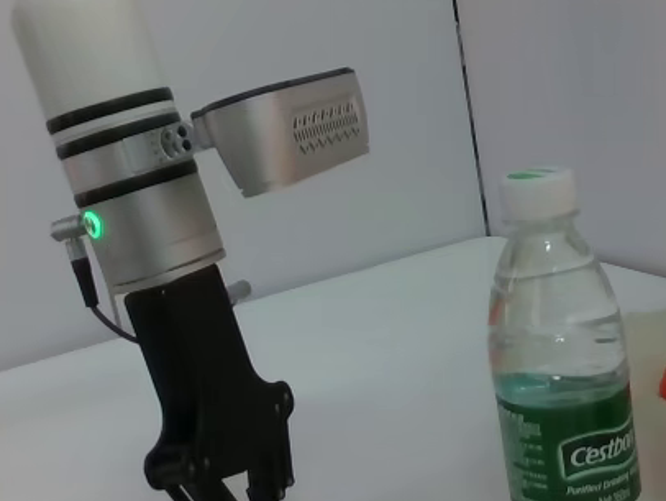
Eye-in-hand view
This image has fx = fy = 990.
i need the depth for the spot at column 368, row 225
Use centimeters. 102.5 cm.
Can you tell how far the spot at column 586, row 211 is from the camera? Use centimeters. Depth: 91.1 cm.
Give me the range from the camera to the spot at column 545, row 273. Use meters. 0.412 m, roughly.
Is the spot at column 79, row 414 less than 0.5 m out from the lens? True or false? False.
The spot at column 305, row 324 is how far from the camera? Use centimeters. 87.8 cm.
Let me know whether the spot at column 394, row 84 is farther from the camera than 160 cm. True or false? False.
